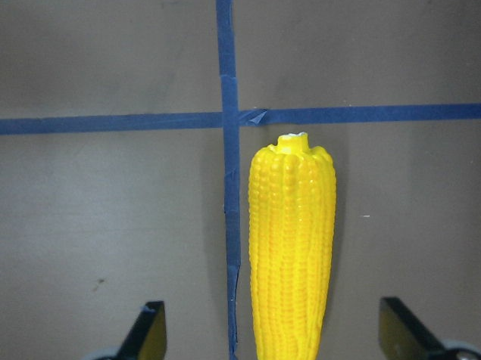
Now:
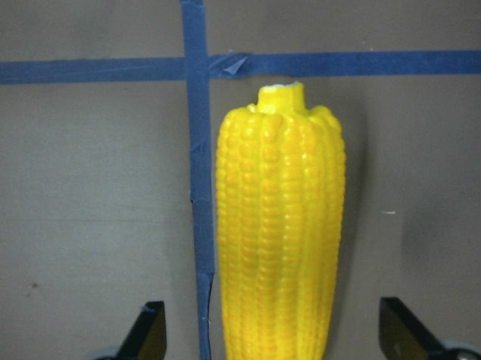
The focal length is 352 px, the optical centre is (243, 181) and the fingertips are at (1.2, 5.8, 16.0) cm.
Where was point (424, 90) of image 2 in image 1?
[386, 132]
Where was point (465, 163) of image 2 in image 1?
[416, 180]
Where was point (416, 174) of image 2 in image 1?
[383, 188]
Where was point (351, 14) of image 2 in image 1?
[336, 82]
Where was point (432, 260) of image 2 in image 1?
[397, 249]
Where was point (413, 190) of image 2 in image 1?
[381, 200]
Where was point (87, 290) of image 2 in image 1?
[142, 282]
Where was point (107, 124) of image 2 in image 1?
[165, 159]
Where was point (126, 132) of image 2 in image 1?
[178, 164]
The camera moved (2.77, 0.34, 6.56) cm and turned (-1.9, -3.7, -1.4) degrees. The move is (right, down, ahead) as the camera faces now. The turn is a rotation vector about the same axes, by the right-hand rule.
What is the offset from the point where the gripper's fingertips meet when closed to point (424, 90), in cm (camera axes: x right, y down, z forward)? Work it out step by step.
Same point in image 1: (386, 132)
Lens distortion: small
Without the rotation = (386, 132) rotated by (1.9, 3.7, 1.4) degrees = (415, 122)
Shift in y = 122 - 90 = 32 px
Pixels from centre = 122 - 181 = -59 px
Depth = (focal length * move down - pixels from centre * move ahead) / shift = (352 * 0.34 - (-59) * 6.56) / 32 = (119.68 - (-387.04)) / 32 = 506.72 / 32 = 15.8 cm
Right of the camera = (x - centre x) * depth / focal length = (424 - 243) * 15.8 / 352 = 8.1 cm
Down from the camera = (y - centre y) * depth / focal length = (90 - 181) * 15.8 / 352 = -4.1 cm
Offset = (right, down, depth) - fingertips = (8.1, -4.1, 15.8) - (1.2, 5.8, 16.0) = (6.9, -9.9, -0.2) cm
Would the fingertips close on that exact spot? no
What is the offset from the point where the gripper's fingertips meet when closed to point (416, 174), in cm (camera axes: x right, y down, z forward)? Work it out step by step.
Same point in image 1: (383, 188)
Lens distortion: small
Without the rotation = (383, 188) rotated by (1.9, 3.7, 1.4) degrees = (410, 180)
Shift in x = 410 - 416 = -6 px, too small to triangulate
Depth by eye ≈ 16.5 cm
Right of the camera = (x - centre x) * depth / focal length = (416 - 243) * 16.5 / 352 = 8.1 cm
Down from the camera = (y - centre y) * depth / focal length = (174 - 181) * 16.5 / 352 = -0.3 cm
Offset = (right, down, depth) - fingertips = (8.1, -0.3, 16.5) - (1.2, 5.8, 16.0) = (6.9, -6.1, 0.5) cm
Would the fingertips close on that exact spot? no
